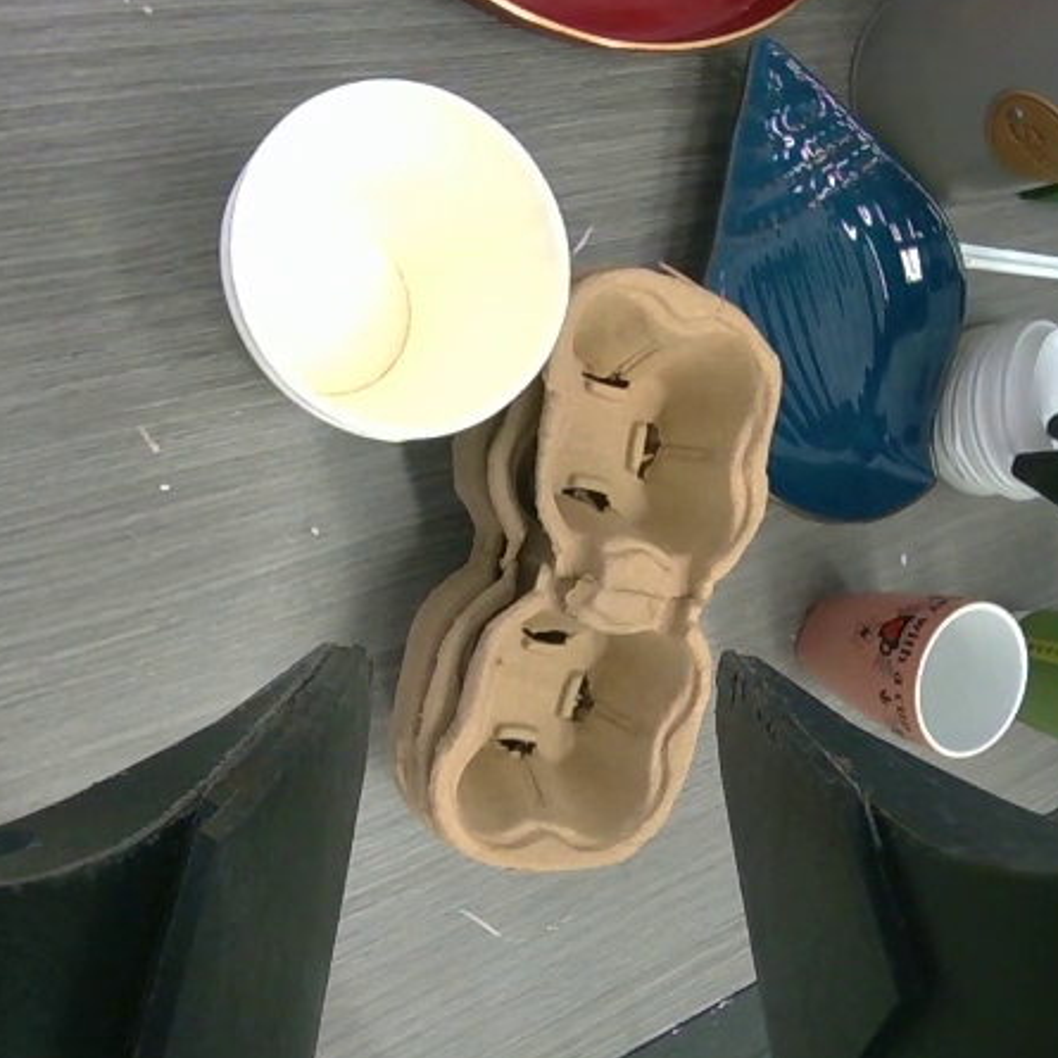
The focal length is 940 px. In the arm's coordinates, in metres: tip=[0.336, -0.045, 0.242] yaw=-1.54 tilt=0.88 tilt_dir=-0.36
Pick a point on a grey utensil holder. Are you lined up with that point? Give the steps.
Grey utensil holder: pixel (999, 79)
Where the gripper would land, going straight down: (295, 548)
Gap right in the picture ≈ 0.269 m
Gap up in the picture ≈ 0.190 m
Picture right, in the arm's axes = (cos(yaw), sin(yaw)) = (cos(-1.54), sin(-1.54)) = (0.031, -1.000)
Picture up, in the arm's axes = (-sin(yaw), cos(yaw)) = (1.000, 0.031)
Move = gap right · picture right + gap up · picture up = 0.269 · (0.031, -1.000) + 0.190 · (1.000, 0.031) = (0.198, -0.263) m
Target = tip + move = (0.336, -0.045) + (0.198, -0.263) = (0.534, -0.308) m
Length of the move = √(0.198² + (-0.263)²) = 0.329 m
Lined up (within 0.02 m)? 0.329 ≥ 0.02, so no
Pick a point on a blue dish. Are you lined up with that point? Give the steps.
Blue dish: pixel (835, 250)
Where the gripper would land, going straight down: (295, 548)
Gap right in the picture ≈ 0.237 m
Gap up in the picture ≈ 0.130 m
Picture right, in the arm's axes = (cos(yaw), sin(yaw)) = (cos(-1.54), sin(-1.54)) = (0.031, -1.000)
Picture up, in the arm's axes = (-sin(yaw), cos(yaw)) = (1.000, 0.031)
Move = gap right · picture right + gap up · picture up = 0.237 · (0.031, -1.000) + 0.130 · (1.000, 0.031) = (0.137, -0.233) m
Target = tip + move = (0.336, -0.045) + (0.137, -0.233) = (0.473, -0.278) m
Length of the move = √(0.137² + (-0.233)²) = 0.270 m
Lined up (within 0.02 m)? 0.270 ≥ 0.02, so no
